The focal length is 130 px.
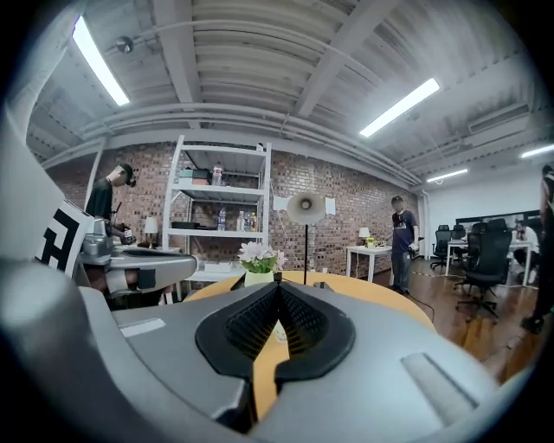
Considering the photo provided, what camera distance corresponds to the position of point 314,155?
2164 mm

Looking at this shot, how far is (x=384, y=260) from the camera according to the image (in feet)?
8.292

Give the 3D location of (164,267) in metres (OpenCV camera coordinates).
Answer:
(-0.118, 0.051, 0.104)

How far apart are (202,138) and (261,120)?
0.953 metres

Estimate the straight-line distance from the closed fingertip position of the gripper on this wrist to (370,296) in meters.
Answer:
0.679

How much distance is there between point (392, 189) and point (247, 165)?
369.8 cm

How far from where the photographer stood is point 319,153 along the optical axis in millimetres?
2198

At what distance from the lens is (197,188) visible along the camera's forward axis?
1.060 m

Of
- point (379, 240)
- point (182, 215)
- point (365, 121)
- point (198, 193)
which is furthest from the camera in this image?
point (379, 240)

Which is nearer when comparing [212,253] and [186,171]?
[186,171]

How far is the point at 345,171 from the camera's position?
2.346 meters

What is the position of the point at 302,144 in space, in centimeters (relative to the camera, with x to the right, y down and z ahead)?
(41.5, -132.8, 211.8)

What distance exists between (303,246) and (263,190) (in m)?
1.140

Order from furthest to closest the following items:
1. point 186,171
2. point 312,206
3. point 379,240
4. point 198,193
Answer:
point 379,240
point 198,193
point 186,171
point 312,206

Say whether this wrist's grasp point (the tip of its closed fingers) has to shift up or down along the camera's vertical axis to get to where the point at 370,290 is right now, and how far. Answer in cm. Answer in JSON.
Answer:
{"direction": "down", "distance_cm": 33.0}

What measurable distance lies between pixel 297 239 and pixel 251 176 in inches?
45.27

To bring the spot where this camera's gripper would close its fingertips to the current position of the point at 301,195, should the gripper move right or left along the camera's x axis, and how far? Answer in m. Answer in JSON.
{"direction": "right", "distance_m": 0.083}

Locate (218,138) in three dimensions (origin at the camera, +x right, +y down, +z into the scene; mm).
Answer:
(-944, -1253, 1730)

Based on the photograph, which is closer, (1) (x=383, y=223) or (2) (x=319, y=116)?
(2) (x=319, y=116)

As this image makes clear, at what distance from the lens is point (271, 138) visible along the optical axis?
77.43 inches

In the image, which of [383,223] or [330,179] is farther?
[383,223]

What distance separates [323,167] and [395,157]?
7.184 feet

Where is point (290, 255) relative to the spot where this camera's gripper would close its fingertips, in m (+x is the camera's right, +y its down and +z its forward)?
(0.174, 0.504, 1.791)

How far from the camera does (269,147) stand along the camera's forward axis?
4.202 ft

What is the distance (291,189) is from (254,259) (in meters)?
1.652

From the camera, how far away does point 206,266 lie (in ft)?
3.679

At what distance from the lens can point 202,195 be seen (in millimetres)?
1407
